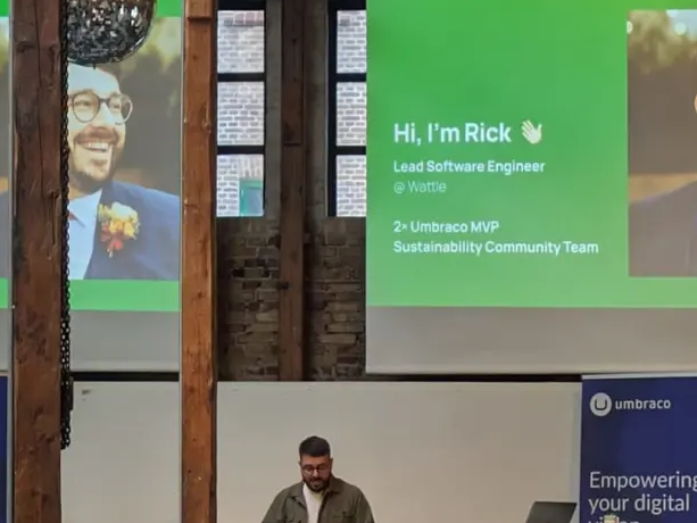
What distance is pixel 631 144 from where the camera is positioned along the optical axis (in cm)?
1111

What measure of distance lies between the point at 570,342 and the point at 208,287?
3852 millimetres

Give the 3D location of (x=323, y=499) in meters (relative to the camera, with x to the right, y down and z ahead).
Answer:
(-0.12, 1.18, 9.07)

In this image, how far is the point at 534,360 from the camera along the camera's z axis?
11.0m

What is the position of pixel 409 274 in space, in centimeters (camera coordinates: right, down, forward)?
(37, 8, 1099)

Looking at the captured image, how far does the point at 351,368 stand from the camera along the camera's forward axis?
1149 centimetres

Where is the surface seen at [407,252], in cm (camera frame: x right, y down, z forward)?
(35, -5, 1098)

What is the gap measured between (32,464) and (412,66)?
6.88 meters

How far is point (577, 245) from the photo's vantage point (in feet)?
36.1

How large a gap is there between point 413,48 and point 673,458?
2907 mm

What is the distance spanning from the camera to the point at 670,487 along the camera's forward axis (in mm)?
10410

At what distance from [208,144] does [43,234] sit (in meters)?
3.01

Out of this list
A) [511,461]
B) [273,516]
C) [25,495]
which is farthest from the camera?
[511,461]

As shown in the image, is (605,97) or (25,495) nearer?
(25,495)

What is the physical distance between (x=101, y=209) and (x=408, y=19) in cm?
220

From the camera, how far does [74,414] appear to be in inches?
434

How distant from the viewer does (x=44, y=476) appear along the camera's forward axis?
4.62 meters

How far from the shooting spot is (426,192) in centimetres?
1102

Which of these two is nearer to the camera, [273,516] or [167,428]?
[273,516]

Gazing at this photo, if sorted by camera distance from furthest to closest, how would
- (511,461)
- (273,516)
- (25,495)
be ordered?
(511,461)
(273,516)
(25,495)

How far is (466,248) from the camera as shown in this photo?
11.0 metres

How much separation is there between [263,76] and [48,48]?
7073 millimetres
